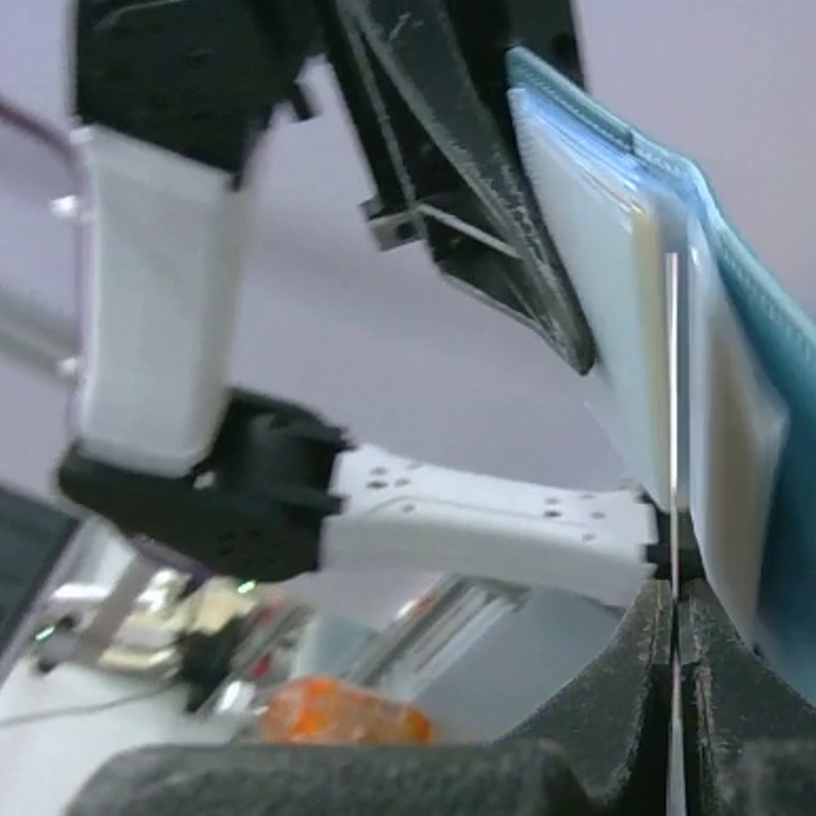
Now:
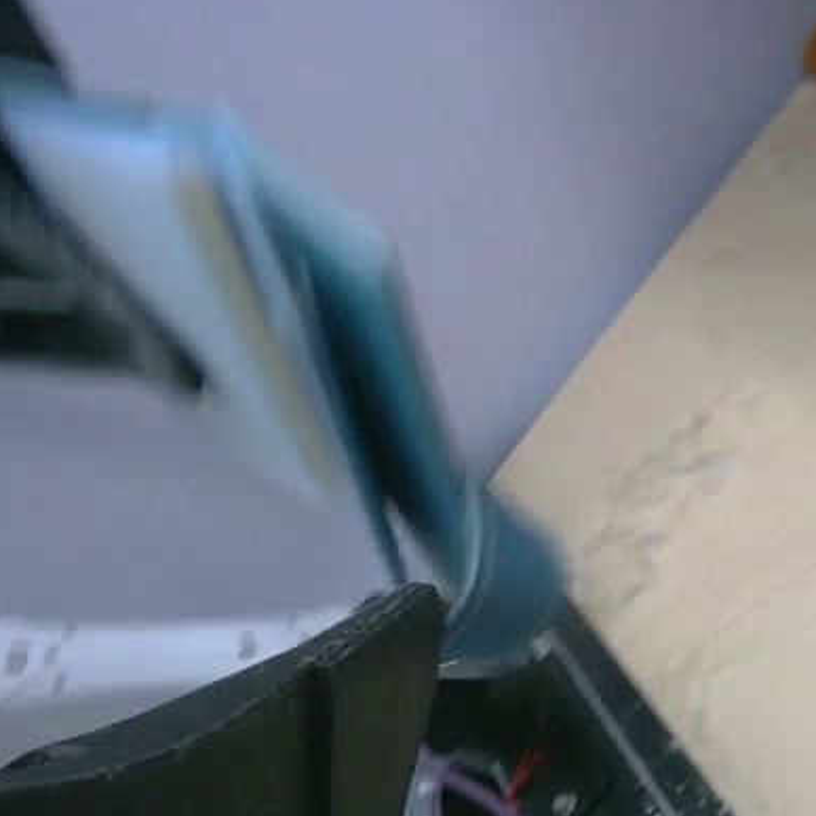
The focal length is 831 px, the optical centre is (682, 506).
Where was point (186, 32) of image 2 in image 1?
out of view
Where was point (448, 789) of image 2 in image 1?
hidden
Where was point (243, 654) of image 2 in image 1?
[544, 523]
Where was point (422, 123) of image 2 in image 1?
[752, 23]
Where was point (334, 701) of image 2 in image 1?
on the gripper
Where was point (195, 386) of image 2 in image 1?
moved
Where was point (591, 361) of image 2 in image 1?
out of view
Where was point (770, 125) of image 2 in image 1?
out of view
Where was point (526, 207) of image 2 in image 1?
out of view
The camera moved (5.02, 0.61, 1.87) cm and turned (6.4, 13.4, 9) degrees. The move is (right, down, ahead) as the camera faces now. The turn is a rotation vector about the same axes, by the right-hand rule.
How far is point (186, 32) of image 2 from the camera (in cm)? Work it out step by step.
In image 1: out of view, so can't triangulate
Depth by eye ≈ 53.2 cm
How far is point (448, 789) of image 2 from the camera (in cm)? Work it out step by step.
In image 1: hidden, so can't triangulate
Depth by eye ≈ 61.6 cm
